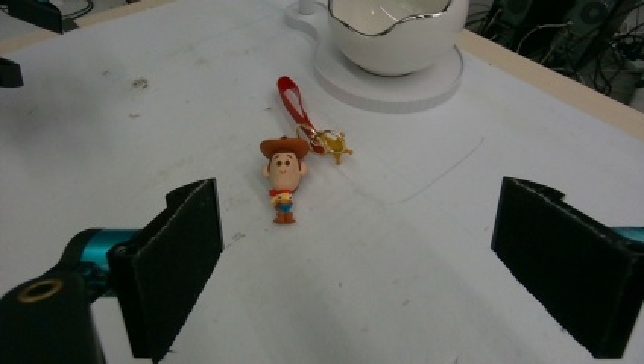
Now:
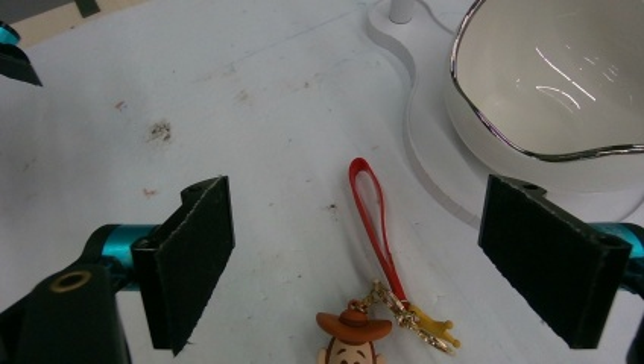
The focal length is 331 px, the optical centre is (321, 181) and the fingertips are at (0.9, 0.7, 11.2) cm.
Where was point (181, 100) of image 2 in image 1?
[154, 66]
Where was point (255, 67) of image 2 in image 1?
[209, 46]
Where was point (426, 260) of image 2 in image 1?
[332, 127]
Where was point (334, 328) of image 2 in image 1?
[271, 145]
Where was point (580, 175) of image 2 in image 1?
[413, 44]
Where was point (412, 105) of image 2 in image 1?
[316, 50]
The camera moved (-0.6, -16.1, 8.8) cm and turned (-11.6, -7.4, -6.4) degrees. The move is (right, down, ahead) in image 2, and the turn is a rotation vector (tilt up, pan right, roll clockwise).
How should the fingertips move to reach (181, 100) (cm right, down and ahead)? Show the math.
Match in image 1: (154, 66)
Lens distortion: small
With the camera's turn undone = (154, 66) rotated by (11.6, 7.4, 6.4) degrees = (209, -24)
Parallax in y = -24 - 100 = -124 px
Pixels from centre = -24 - 181 = -205 px
Depth = (focal length * move down - pixels from centre * move ahead) / parallax = (331 * (-16.1) - (-205) * 8.8) / (-124) = (-5329.1 - (-1804)) / (-124) = -3525.1 / (-124) = 28.4 cm
Right of the camera = (x - centre x) * depth / focal length = (181 - 321) * 28.4 / 331 = -12.0 cm
Down from the camera = (y - centre y) * depth / focal length = (100 - 181) * 28.4 / 331 = -6.9 cm
Offset = (right, down, depth) - fingertips = (-12.0, -6.9, 28.4) - (0.9, 0.7, 11.2) = (-12.9, -7.6, 17.2) cm
Between the fingers? no
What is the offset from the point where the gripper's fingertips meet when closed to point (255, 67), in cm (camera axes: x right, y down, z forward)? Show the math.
Match in image 1: (209, 46)
Lens distortion: small
With the camera's turn undone = (209, 46) rotated by (11.6, 7.4, 6.4) degrees = (266, -45)
Parallax in y = -45 - 67 = -112 px
Pixels from centre = -45 - 181 = -226 px
Depth = (focal length * move down - pixels from centre * move ahead) / parallax = (331 * (-16.1) - (-226) * 8.8) / (-112) = (-5329.1 - (-1988.8)) / (-112) = -3340.3 / (-112) = 29.8 cm
Right of the camera = (x - centre x) * depth / focal length = (255 - 321) * 29.8 / 331 = -5.9 cm
Down from the camera = (y - centre y) * depth / focal length = (67 - 181) * 29.8 / 331 = -10.3 cm
Offset = (right, down, depth) - fingertips = (-5.9, -10.3, 29.8) - (0.9, 0.7, 11.2) = (-6.8, -11.0, 18.6) cm
Between the fingers? no
